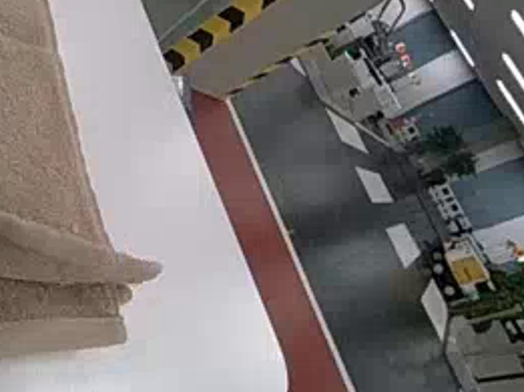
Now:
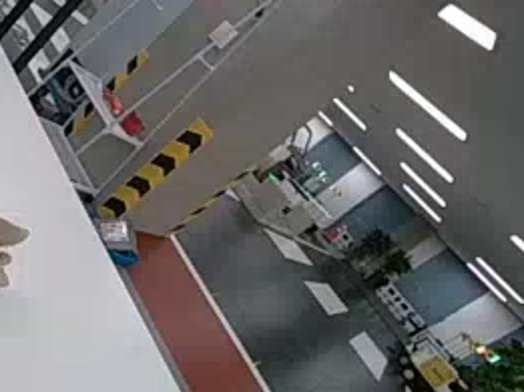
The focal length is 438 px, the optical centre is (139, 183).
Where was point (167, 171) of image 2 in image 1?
[234, 27]
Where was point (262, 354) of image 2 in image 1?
[297, 225]
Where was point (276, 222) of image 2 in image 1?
[339, 103]
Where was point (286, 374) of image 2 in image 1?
[316, 246]
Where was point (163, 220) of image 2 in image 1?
[221, 81]
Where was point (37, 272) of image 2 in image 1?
[97, 63]
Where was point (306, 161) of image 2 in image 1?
[389, 42]
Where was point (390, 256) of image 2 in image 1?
[456, 156]
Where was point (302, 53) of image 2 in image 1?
out of view
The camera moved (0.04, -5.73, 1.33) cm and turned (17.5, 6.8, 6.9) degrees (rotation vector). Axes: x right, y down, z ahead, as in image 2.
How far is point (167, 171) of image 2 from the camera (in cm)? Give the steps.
In image 1: (234, 27)
Lens distortion: small
Without the rotation = (234, 27) rotated by (-17.5, -6.8, -6.9) degrees = (166, 162)
Parallax in y = 162 - 171 = -9 px, too small to triangulate
Estimated depth ≈ 237.2 cm
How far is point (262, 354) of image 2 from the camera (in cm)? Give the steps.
In image 1: (297, 225)
Lens distortion: small
Without the rotation = (297, 225) rotated by (-17.5, -6.8, -6.9) degrees = (262, 346)
Parallax in y = 346 - 354 = -8 px, too small to triangulate
Estimated depth ≈ 309.2 cm
